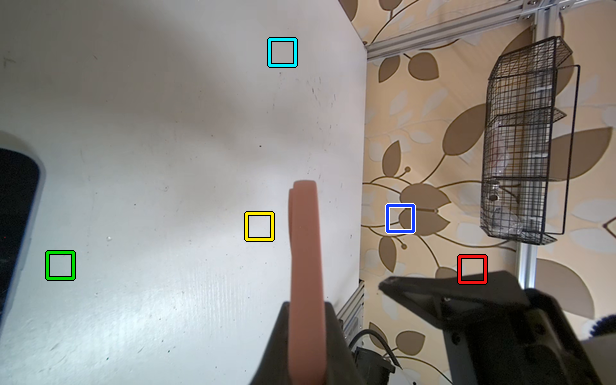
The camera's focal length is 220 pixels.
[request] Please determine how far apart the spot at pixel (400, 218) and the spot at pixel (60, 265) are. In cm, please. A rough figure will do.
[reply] Best guess: 72 cm.
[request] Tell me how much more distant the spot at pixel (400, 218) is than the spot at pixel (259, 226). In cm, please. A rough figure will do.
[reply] The gap is 40 cm.
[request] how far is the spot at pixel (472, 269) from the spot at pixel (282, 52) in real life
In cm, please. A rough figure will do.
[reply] Roughly 70 cm.
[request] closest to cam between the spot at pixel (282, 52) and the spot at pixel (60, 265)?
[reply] The spot at pixel (60, 265) is closer to the camera.
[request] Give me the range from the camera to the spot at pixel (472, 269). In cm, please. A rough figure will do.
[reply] It's about 60 cm away.
